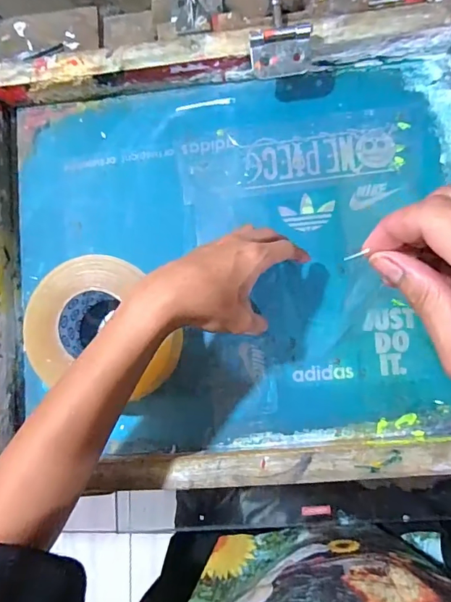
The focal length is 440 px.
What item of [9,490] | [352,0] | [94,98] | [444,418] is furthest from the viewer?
[94,98]

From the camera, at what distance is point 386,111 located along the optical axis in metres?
0.490

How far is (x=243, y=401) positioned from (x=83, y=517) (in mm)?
856

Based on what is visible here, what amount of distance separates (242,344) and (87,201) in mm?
240

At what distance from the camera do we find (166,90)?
0.523 m

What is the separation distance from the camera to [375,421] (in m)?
0.431

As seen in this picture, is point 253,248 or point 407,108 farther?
point 407,108

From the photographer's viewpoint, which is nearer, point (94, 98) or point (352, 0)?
point (352, 0)

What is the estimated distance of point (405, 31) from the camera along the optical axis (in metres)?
0.465

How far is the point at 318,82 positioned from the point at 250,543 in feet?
1.627

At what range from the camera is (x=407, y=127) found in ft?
1.582

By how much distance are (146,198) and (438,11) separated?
35.2 centimetres

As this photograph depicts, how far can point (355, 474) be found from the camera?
389 millimetres

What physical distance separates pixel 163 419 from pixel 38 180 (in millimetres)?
304

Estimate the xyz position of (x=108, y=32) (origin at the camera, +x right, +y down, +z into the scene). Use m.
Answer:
(-0.140, -0.320, 0.561)

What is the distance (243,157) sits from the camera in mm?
498

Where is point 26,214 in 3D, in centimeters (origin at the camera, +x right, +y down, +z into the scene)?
(-22.4, -9.6, 51.3)

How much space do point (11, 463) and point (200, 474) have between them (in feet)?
0.538

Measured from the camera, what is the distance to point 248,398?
45.2 centimetres

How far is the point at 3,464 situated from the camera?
32.2 cm

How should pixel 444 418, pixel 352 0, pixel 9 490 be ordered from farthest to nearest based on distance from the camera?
pixel 352 0 > pixel 444 418 > pixel 9 490

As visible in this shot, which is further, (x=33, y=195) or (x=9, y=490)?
(x=33, y=195)

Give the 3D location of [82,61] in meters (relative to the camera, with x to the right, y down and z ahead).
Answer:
(-0.152, -0.254, 0.496)
